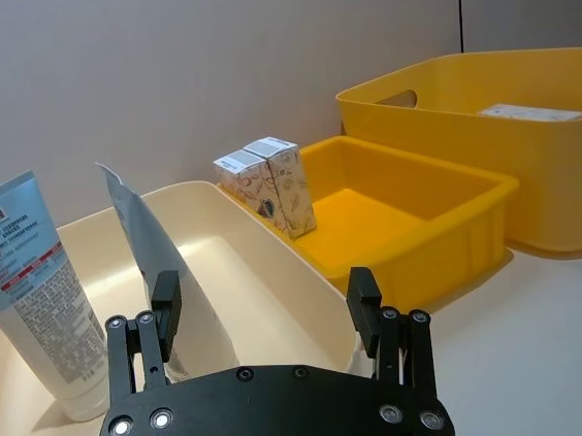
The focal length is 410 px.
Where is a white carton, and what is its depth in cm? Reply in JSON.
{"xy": [280, 153], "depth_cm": 40.0}
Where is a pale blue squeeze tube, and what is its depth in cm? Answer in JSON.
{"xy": [0, 240], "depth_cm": 24.8}
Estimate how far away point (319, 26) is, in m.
0.48
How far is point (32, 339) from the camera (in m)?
0.26
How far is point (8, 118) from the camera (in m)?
0.40
